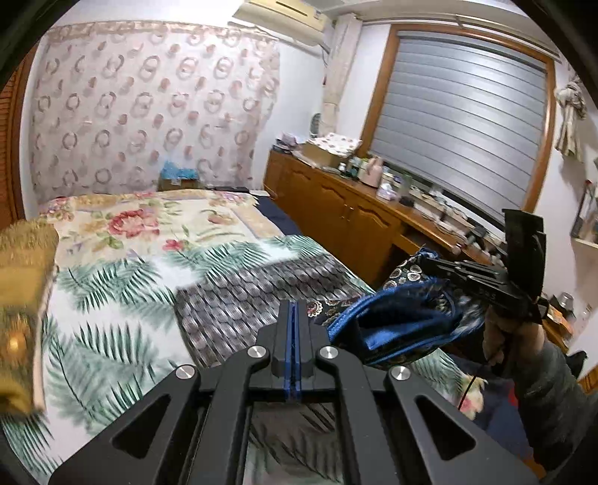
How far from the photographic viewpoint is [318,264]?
0.37 metres

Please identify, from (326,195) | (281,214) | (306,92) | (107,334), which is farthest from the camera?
(306,92)

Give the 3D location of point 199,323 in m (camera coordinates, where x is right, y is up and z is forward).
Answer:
(-0.103, -0.080, 0.232)

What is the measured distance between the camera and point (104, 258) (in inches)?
21.92

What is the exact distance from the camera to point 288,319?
0.10 metres

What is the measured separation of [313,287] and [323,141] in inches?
67.50

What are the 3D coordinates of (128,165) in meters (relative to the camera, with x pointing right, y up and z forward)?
(-1.266, 0.664, 1.357)

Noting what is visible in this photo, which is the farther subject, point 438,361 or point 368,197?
point 368,197

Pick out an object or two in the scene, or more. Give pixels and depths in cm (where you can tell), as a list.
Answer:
- yellow folded cloth (18,298)
- palm-leaf sheet (112,298): 23.1 cm
- wooden cabinet (336,212): 152.5 cm
- navy garment (278,216): 124.4 cm

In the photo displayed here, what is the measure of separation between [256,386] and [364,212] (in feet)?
4.57

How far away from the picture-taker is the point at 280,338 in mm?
88

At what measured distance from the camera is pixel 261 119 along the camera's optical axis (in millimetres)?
1771

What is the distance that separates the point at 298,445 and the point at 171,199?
1194 millimetres

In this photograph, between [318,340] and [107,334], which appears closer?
[318,340]

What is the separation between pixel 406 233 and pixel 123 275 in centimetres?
129.3

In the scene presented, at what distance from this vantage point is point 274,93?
167.9cm

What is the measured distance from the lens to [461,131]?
3.596 ft

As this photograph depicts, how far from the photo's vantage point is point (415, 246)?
1.11m
